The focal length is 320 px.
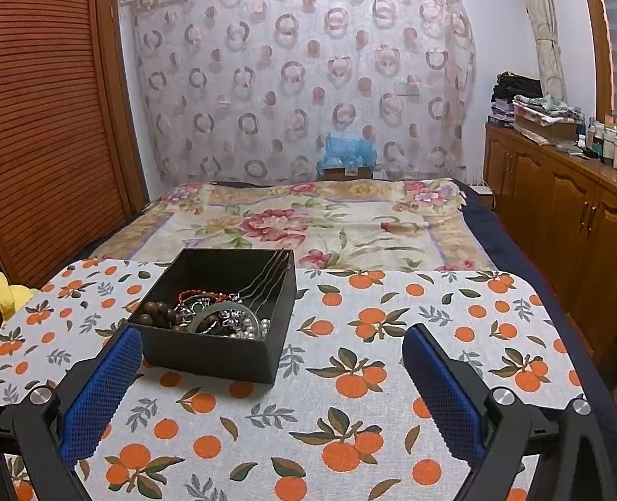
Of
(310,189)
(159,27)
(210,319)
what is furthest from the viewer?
(159,27)

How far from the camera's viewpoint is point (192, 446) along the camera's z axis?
0.20 meters

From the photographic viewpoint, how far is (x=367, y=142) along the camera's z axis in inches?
79.37

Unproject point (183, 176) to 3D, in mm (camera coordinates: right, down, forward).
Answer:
(-933, -554, 2243)

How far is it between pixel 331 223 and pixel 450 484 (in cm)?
103.3

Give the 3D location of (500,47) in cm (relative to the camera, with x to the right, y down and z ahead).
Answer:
(134.7, -132.4, 156.8)

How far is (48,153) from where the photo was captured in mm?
808

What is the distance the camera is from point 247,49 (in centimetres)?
178.0

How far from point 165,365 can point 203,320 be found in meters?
0.06

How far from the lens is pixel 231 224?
1.23 m

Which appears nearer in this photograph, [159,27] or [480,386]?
[480,386]

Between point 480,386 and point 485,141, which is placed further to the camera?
point 485,141

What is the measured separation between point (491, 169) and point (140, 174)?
2501 mm

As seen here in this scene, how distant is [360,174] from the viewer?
1.94m

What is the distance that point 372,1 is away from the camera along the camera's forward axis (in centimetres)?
156.3

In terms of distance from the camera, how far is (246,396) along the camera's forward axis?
24.5 centimetres

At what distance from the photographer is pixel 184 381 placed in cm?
25.6

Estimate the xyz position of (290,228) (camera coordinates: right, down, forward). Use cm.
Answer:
(-6.3, -7.9, 115.5)

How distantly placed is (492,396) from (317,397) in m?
0.20

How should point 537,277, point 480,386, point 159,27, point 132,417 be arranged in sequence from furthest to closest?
point 159,27 > point 537,277 > point 132,417 > point 480,386

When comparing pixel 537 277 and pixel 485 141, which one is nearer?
pixel 537 277

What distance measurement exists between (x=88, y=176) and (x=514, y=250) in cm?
158.9

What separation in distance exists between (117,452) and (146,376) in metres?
0.09
